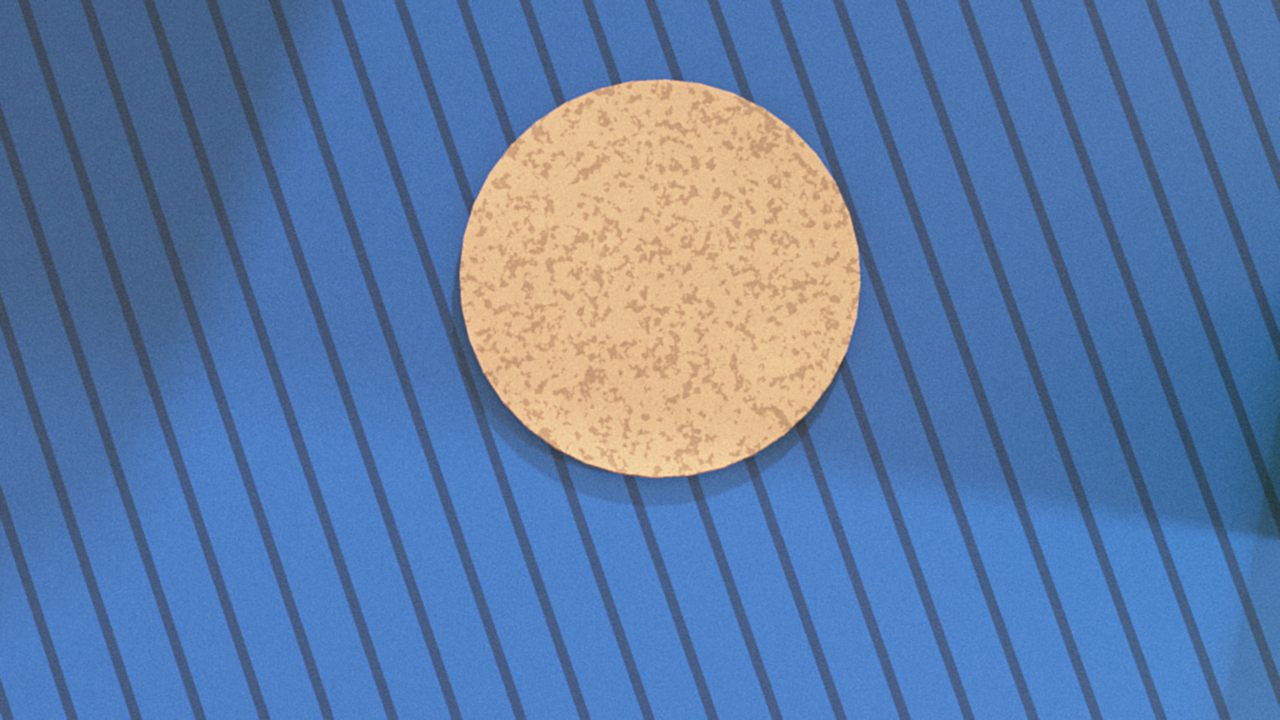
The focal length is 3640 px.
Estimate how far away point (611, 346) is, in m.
0.793
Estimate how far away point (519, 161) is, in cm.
79.7
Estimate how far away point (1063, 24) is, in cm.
80.5
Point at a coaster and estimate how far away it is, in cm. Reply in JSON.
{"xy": [659, 278], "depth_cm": 79.4}
